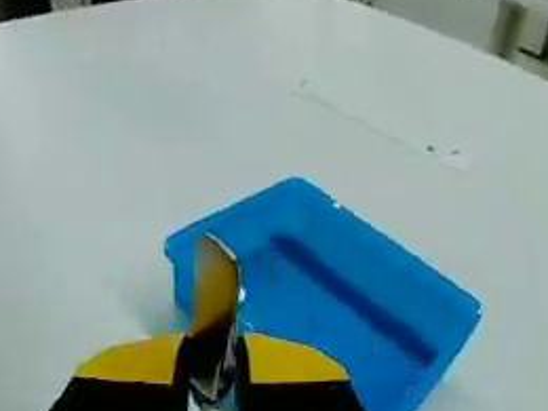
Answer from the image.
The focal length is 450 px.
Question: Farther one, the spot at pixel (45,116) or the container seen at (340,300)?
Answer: the spot at pixel (45,116)

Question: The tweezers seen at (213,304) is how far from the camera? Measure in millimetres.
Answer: 91 mm

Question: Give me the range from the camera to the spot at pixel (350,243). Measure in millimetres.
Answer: 308 mm

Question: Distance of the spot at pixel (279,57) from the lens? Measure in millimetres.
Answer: 648 mm

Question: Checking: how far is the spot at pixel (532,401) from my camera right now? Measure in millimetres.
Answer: 258 mm

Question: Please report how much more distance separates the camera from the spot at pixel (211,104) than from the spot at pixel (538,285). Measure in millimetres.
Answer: 154 mm

